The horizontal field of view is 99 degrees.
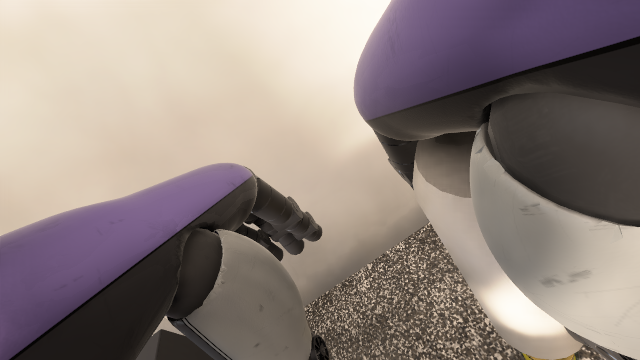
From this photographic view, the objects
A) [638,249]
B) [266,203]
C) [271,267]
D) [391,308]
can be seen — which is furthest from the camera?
[391,308]

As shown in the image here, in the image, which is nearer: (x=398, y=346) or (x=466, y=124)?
(x=466, y=124)

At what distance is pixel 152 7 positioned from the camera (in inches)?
15.49

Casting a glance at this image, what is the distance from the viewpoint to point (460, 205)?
11.4cm

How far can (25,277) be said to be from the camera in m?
0.068

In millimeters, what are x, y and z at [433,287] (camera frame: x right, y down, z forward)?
(255, 242, 614)

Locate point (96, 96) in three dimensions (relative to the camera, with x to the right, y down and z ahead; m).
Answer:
(-0.355, -0.133, 0.434)

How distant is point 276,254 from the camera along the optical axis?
0.342m

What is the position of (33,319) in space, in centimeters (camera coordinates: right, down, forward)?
(-6.8, 3.3, 6.4)

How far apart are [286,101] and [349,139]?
0.552ft

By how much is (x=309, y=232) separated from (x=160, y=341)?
0.663 ft

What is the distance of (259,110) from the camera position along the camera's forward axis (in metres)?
0.519

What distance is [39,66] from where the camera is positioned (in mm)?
394

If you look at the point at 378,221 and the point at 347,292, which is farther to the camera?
the point at 378,221

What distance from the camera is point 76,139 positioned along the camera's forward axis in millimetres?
459

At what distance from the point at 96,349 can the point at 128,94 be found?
1.593 feet

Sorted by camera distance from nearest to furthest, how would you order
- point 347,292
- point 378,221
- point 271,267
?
point 271,267 < point 347,292 < point 378,221

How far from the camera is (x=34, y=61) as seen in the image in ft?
1.279

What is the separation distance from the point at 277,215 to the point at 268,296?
0.132 meters

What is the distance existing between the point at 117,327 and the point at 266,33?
0.470 meters

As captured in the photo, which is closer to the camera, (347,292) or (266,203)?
(266,203)

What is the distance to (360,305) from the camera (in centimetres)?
68.2

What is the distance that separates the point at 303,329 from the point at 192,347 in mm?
267
